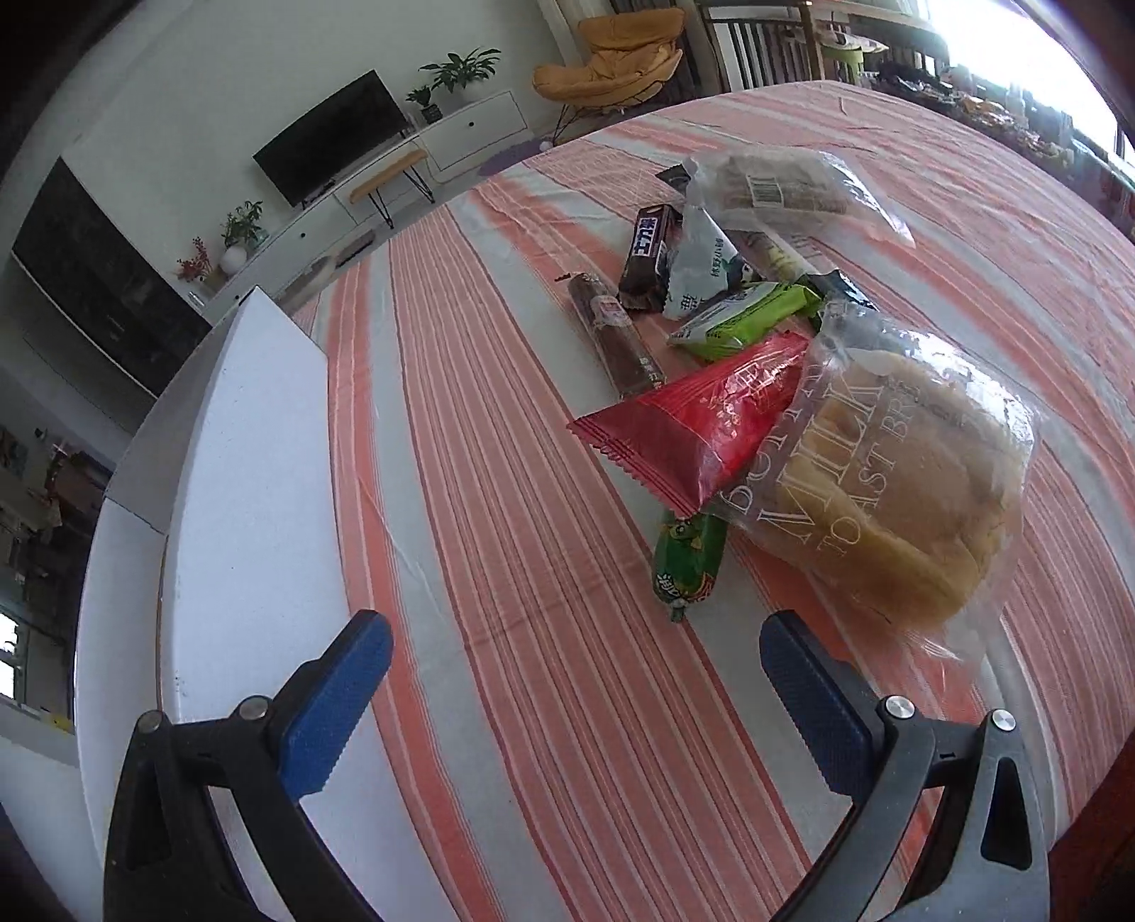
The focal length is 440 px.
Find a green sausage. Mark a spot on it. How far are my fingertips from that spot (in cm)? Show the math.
Where the fingertips would meet: at (572, 601), depth ~ 13.1 cm
Green sausage: at (685, 561), depth ~ 13.4 cm
Ahead = object depth - fingertip depth = 13.4 - 13.1 = 0.3 cm
Right of the fingertips ~ 3.6 cm
Down from the fingertips ~ -1.1 cm
Straight-line distance = sqrt(ahead**2 + right**2 + down**2) = sqrt(0.3**2 + 3.6**2 + (-1.1)**2) = 3.8 cm
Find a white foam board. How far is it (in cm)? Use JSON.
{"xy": [242, 462], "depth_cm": 16.8}
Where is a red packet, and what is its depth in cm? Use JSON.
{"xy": [703, 426], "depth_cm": 11.2}
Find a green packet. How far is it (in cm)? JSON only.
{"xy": [753, 316], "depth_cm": 16.3}
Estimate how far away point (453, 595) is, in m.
0.181
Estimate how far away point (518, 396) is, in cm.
22.3
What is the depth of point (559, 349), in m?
0.229
